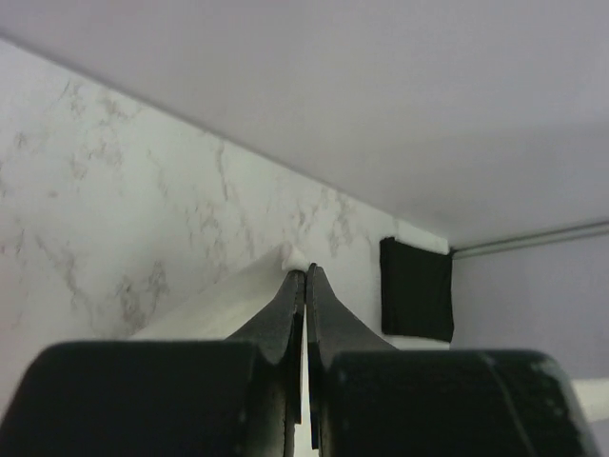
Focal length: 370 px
[request] How far is the surface at (592, 65) from where the picture was taken?
1. 63.0 centimetres
2. 98.6 centimetres
3. 40.2 centimetres
4. 154.3 centimetres
[reply] 3
[request] How far is the surface at (288, 97) from where the picture was taken?
1. 26.8 centimetres
2. 7.4 centimetres
3. 50.8 centimetres
4. 14.1 centimetres
[reply] 3
[request] Which is closer to where the photo was taken from, the surface at (532, 287) or the surface at (195, 21)?
1. the surface at (532, 287)
2. the surface at (195, 21)
[reply] 2
[request] How far from the camera would you say the surface at (562, 190) is?
1. 7.8 centimetres
2. 32.2 centimetres
3. 15.8 centimetres
4. 65.5 centimetres
[reply] 4
[request] So how far away from us is the surface at (49, 343) in this picture?
1. 41.7 centimetres
2. 21.2 centimetres
[reply] 1
[request] Calculate the distance from the surface at (288, 97) to the surface at (49, 343).
1. 8.7 centimetres
2. 19.1 centimetres
3. 91.3 centimetres
4. 41.7 centimetres
[reply] 4
[request] depth of the surface at (34, 335)
1. 64.2 centimetres
2. 41.0 centimetres
3. 26.2 centimetres
[reply] 2
